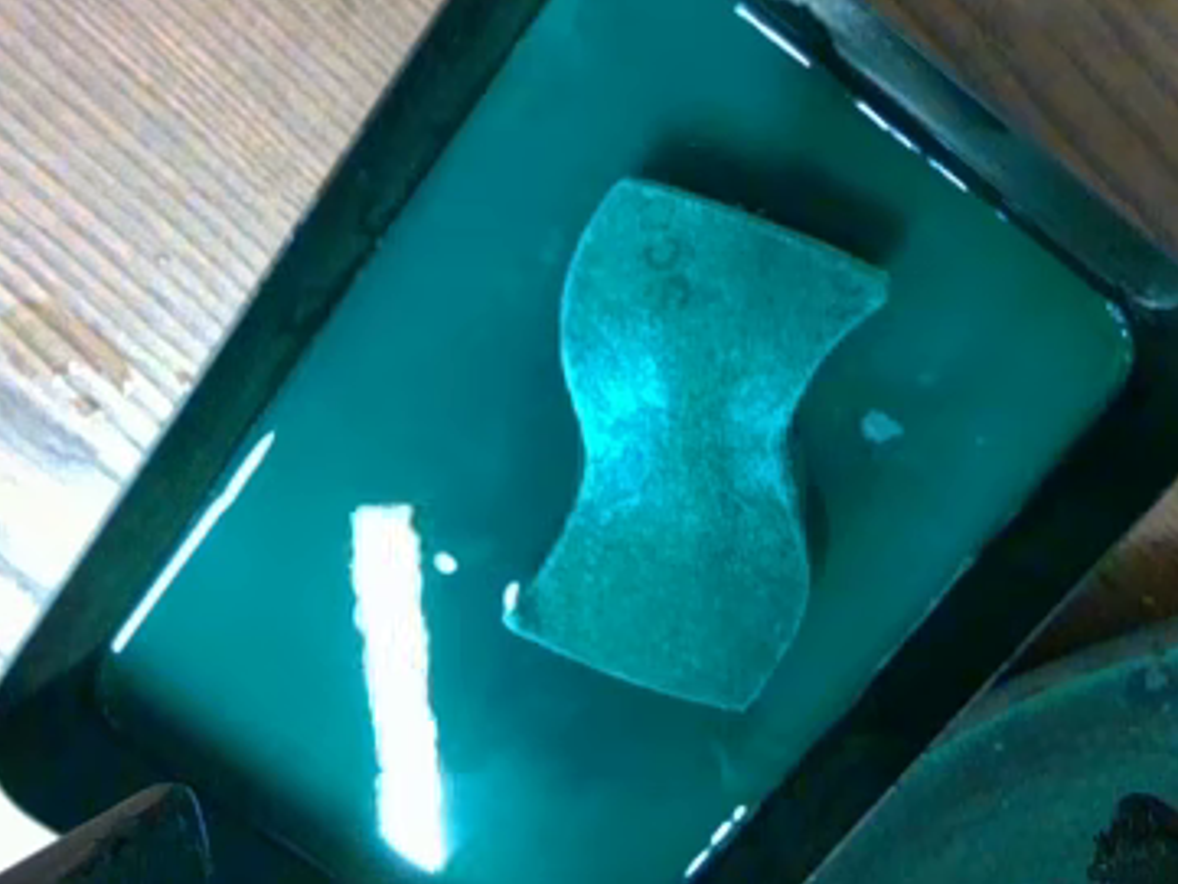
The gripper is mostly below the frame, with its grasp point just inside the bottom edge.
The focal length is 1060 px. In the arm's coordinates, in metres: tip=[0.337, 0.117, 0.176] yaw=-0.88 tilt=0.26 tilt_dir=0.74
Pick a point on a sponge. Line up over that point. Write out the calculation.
Sponge: pixel (713, 298)
Where the gripper would land: (654, 483)
Gap right in the picture ≈ 0.014 m
Gap up in the picture ≈ 0.045 m
Picture right, in the arm's axes = (cos(yaw), sin(yaw)) = (cos(-0.88), sin(-0.88)) = (0.637, -0.771)
Picture up, in the arm's axes = (-sin(yaw), cos(yaw)) = (0.771, 0.637)
Move = gap right · picture right + gap up · picture up = 0.014 · (0.637, -0.771) + 0.045 · (0.771, 0.637) = (0.044, 0.018) m
New position = tip + move = (0.337, 0.117) + (0.044, 0.018) = (0.381, 0.135) m
Length of the move = √(0.044² + 0.018²) = 0.048 m
Lined up before the move (within 0.02 m)? 0.048 ≥ 0.02, so no
